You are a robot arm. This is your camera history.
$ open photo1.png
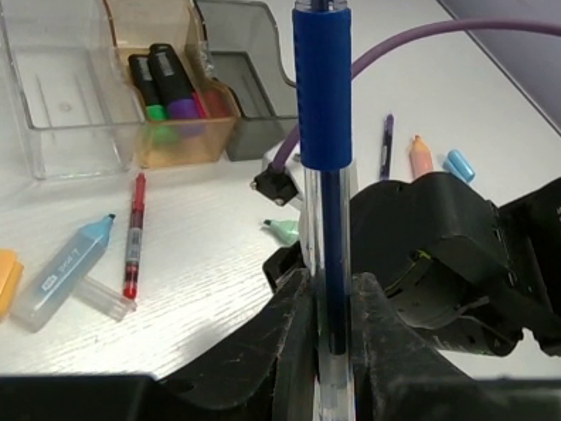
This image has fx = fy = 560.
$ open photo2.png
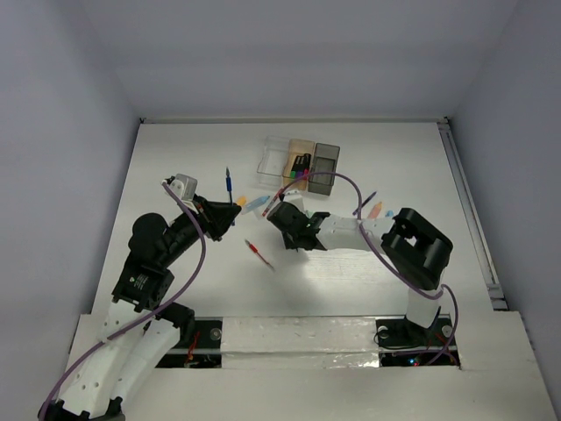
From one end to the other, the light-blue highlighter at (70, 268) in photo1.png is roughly 10 centimetres.
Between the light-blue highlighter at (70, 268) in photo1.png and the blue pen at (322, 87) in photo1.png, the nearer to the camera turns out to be the blue pen.
